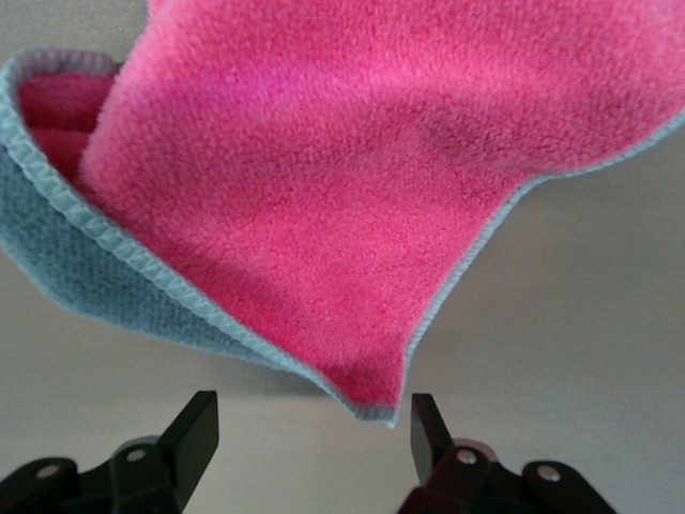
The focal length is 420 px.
Lining the jaws up with the towel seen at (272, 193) requires a translation of 1.0 centimeters to the left and 8.3 centimeters up.
